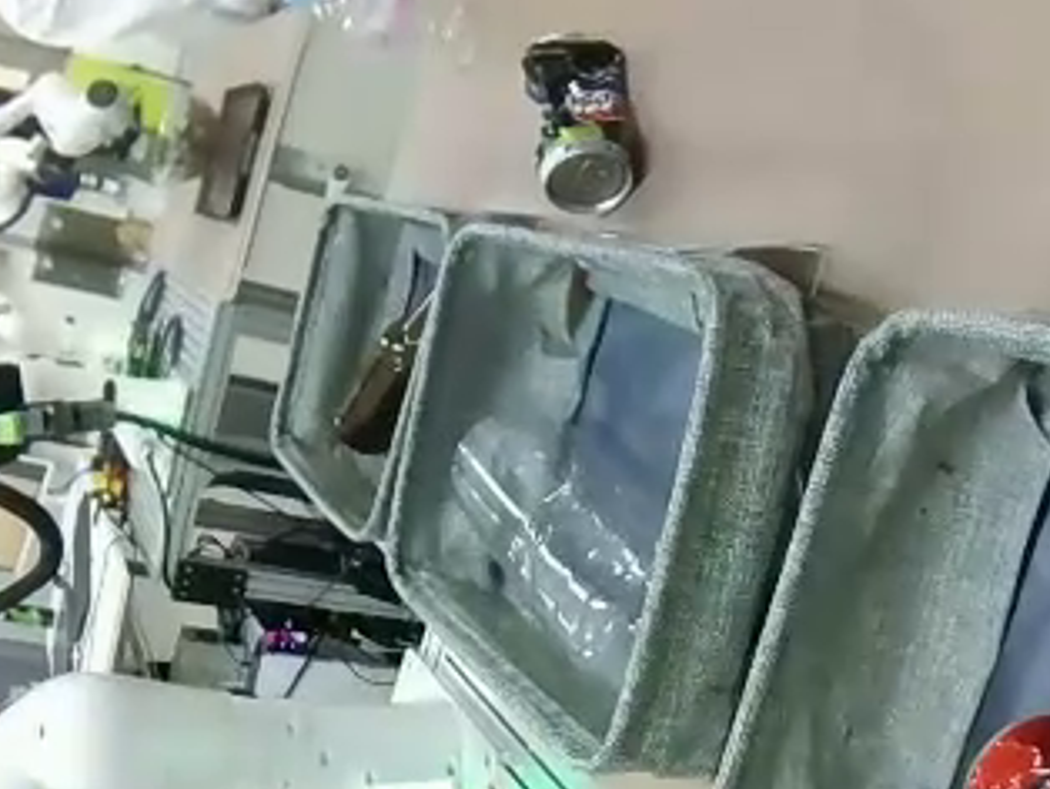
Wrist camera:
- Does the dark can fit in 0.1 m of space side to side? Answer yes or no.
- Yes
